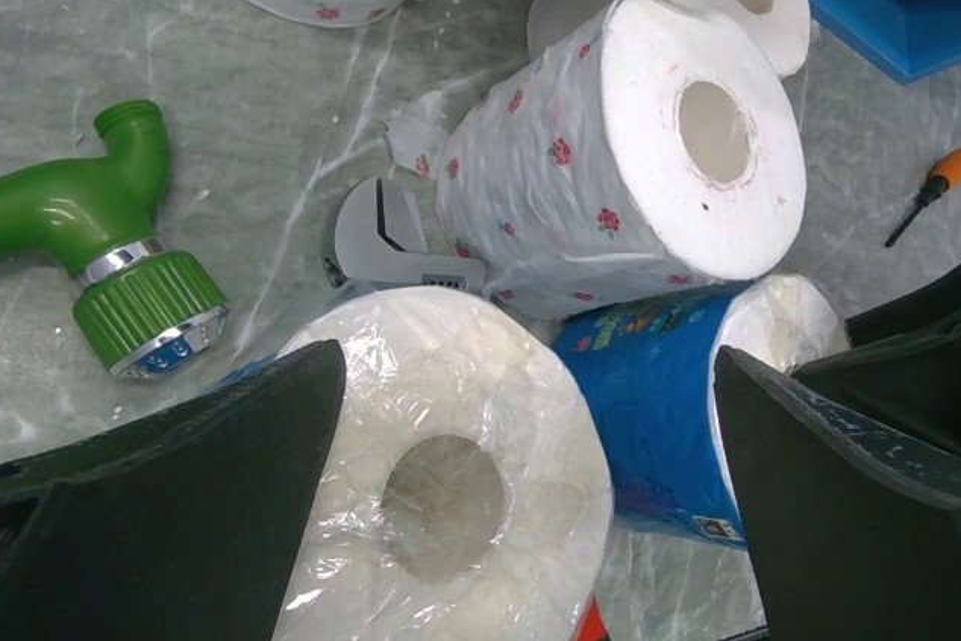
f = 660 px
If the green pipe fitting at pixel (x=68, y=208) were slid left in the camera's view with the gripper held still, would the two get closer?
No
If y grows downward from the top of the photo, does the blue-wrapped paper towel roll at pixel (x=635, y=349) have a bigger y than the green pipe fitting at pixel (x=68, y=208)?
Yes
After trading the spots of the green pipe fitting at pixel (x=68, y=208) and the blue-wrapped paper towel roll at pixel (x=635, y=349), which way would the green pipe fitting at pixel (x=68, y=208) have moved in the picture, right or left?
Right
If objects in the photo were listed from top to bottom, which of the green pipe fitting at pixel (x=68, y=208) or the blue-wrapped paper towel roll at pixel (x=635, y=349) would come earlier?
The green pipe fitting
